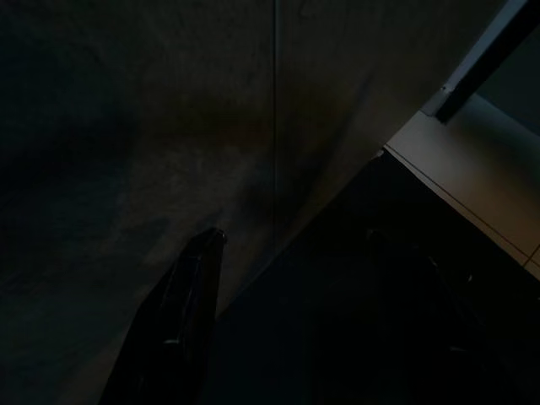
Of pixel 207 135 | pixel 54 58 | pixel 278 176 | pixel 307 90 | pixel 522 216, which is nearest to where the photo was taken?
pixel 54 58

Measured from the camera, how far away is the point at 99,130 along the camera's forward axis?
13.0 centimetres

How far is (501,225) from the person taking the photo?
0.794 meters

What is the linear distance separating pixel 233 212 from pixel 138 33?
0.226 meters

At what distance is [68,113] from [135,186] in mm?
65

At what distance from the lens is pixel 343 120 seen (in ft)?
1.259

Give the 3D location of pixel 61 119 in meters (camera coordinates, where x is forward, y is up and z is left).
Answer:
(0.114, 0.027, 0.070)

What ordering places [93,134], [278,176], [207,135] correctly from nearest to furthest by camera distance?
[93,134] → [207,135] → [278,176]

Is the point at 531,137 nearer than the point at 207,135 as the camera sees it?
No

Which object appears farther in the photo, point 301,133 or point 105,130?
point 301,133

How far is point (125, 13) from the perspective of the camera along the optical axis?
105 mm

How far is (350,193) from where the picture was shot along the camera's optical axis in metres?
0.810

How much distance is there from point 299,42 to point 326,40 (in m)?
0.031

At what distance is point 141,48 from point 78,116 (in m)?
0.032

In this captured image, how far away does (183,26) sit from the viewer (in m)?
0.127

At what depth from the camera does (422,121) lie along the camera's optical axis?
874mm

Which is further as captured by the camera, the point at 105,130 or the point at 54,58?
the point at 105,130

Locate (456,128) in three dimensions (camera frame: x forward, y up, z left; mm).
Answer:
(868, 179, -479)

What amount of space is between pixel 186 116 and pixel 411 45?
11.83 inches

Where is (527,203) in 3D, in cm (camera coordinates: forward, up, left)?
(81.0, -1.3, -62.2)

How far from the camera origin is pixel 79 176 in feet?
0.455

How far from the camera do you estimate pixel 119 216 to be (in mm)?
184

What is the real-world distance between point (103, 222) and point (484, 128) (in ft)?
3.146
